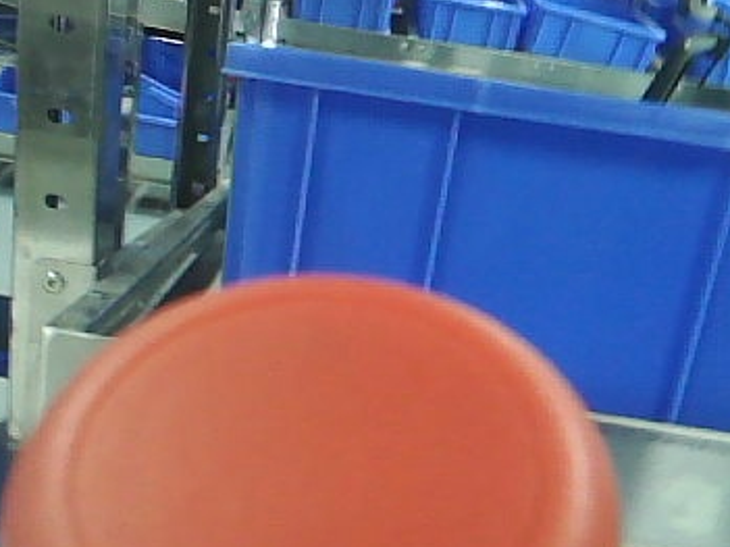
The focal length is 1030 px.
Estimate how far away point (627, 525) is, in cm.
53.5
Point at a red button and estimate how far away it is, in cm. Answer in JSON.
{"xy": [308, 525], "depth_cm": 7.4}
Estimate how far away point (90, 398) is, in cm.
8.1
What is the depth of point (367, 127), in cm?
48.3
